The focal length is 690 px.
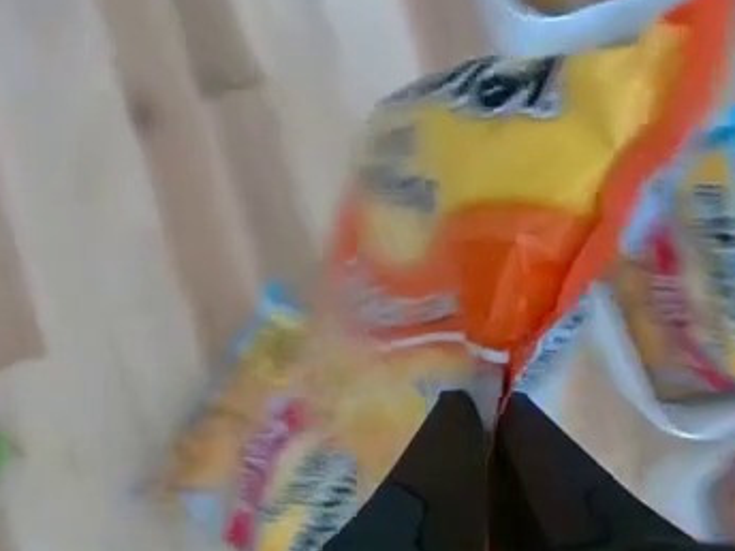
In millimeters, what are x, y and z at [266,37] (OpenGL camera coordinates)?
(-61, 143, -426)

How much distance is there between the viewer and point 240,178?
1.375 ft

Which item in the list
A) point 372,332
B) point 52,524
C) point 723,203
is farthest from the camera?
point 52,524

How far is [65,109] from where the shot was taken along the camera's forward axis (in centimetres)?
42.8

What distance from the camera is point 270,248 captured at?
414 millimetres

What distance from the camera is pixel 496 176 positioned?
103 mm

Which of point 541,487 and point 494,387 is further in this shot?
point 494,387

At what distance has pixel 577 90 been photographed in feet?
0.322

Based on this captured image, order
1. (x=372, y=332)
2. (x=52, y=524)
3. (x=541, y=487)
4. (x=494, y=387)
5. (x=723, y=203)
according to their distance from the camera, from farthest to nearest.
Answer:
(x=52, y=524) > (x=723, y=203) > (x=372, y=332) > (x=494, y=387) > (x=541, y=487)

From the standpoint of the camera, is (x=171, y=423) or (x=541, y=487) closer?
(x=541, y=487)

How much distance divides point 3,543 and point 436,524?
42.7 centimetres

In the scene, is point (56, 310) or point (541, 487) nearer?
point (541, 487)

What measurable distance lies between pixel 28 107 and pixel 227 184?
0.130 meters

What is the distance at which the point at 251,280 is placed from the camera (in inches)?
16.25

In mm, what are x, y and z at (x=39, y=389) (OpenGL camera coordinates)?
(-193, -68, -413)

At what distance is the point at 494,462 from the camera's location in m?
0.084

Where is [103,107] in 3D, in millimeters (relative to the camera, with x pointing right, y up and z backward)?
(-158, 100, -427)

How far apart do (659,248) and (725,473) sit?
122 millimetres

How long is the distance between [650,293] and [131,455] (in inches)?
12.01

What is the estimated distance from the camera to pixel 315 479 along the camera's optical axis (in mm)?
365

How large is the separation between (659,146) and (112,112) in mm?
394

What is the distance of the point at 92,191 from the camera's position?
16.64 inches

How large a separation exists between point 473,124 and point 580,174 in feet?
0.075
